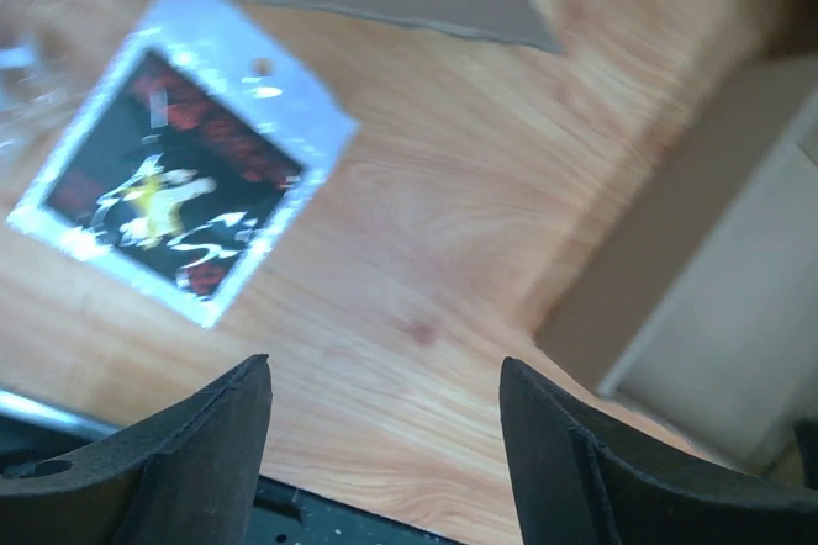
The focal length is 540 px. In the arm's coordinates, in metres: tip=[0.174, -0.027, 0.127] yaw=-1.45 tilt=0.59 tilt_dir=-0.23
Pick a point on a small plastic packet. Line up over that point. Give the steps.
Small plastic packet: pixel (196, 154)
Spot straight below the gripper: (327, 254)
Error right in the image ≈ -0.057 m
Error up in the image ≈ 0.048 m
Image right, in the arm's axes = (cos(yaw), sin(yaw)) = (cos(-1.45), sin(-1.45)) = (0.121, -0.993)
Image up, in the arm's axes = (-sin(yaw), cos(yaw)) = (0.993, 0.121)
Move = error right * image right + error up * image up = -0.057 * (0.121, -0.993) + 0.048 * (0.993, 0.121) = (0.041, 0.062) m
Goal = tip + move = (0.174, -0.027) + (0.041, 0.062) = (0.215, 0.035) m
Distance to move = sqrt(0.041^2 + 0.062^2) = 0.074 m
Lined up to begin with (within 0.02 m)? 0.074 >= 0.02, so no
